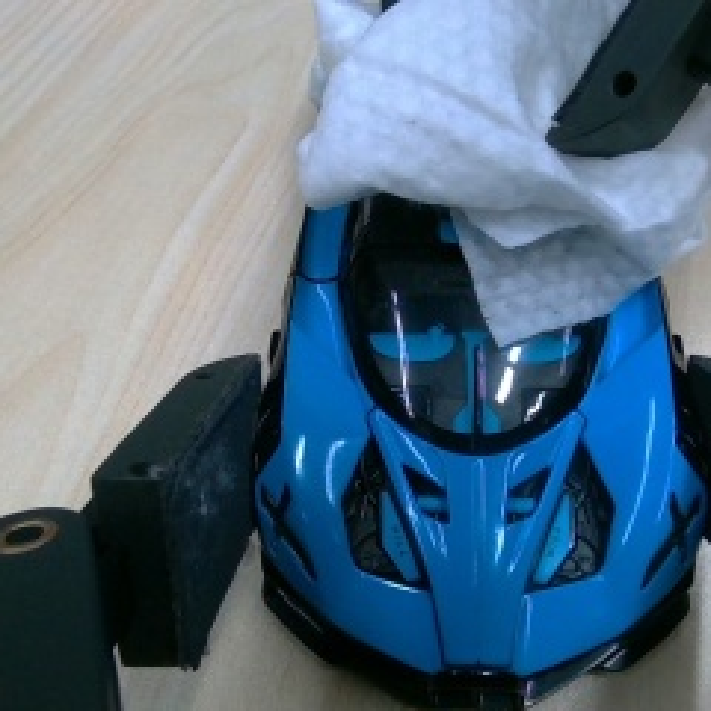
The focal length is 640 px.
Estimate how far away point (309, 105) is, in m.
0.17
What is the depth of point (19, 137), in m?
0.16
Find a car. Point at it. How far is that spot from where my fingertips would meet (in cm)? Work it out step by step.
Where the fingertips would meet: at (473, 392), depth ≈ 11.2 cm
Car: at (481, 487), depth ≈ 7.9 cm
Ahead = object depth − fingertip depth = 7.9 − 11.2 = -3.3 cm
Right of the fingertips ≈ -0.2 cm
Down from the fingertips ≈ 1.0 cm
Straight-line distance = √(ahead² + right² + down²) = √((-3.3)² + (-0.2)² + 1.0²) = 3.5 cm
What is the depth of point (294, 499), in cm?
8.0
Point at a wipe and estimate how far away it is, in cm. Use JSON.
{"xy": [448, 75], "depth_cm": 7.2}
